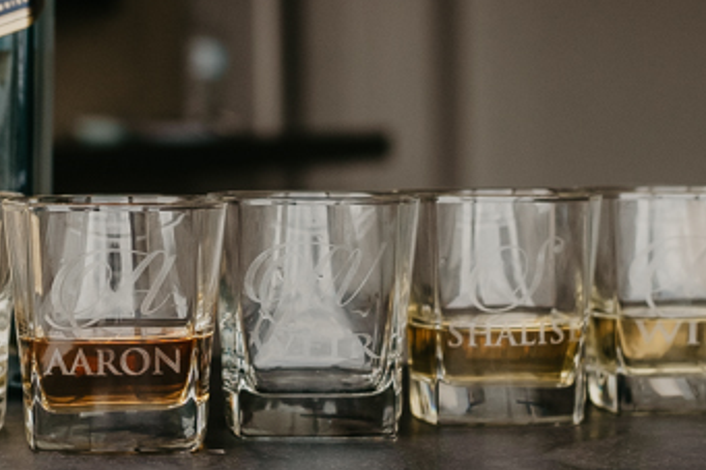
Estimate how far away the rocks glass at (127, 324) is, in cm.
63.8
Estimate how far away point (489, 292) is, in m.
0.682
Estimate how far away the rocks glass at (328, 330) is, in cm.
65.8
